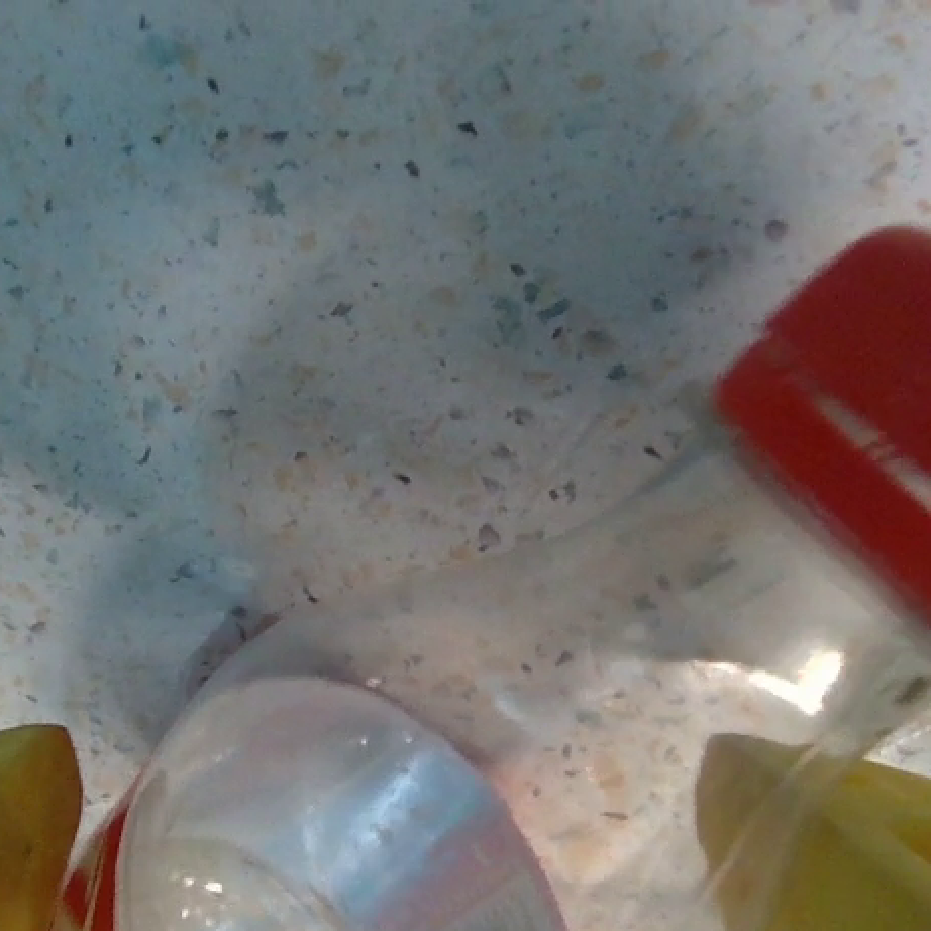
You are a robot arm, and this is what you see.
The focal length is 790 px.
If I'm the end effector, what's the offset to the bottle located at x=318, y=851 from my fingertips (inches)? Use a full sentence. In the tool frame, the bottle located at x=318, y=851 is offset from the fingertips by 0.4 in left, 0.8 in down and 0.2 in forward.
